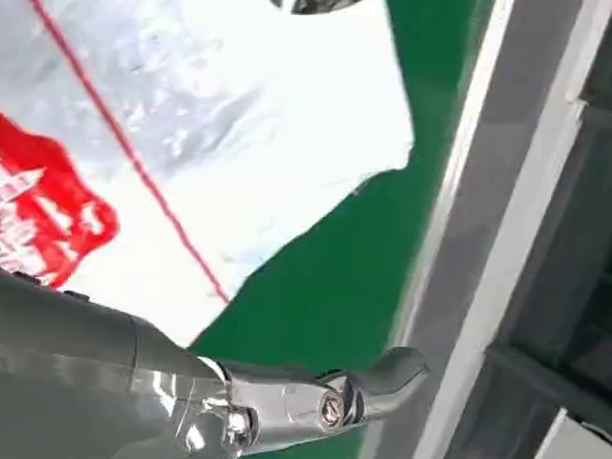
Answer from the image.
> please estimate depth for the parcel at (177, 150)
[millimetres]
The parcel at (177, 150) sits about 323 millimetres away.
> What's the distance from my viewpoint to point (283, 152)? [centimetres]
Depth: 38.7 centimetres.
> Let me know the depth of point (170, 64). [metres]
I'd estimate 0.297 metres.
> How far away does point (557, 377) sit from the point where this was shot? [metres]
It's about 2.793 metres away.
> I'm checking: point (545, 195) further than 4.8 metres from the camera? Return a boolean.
False
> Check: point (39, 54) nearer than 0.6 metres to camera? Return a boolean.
True
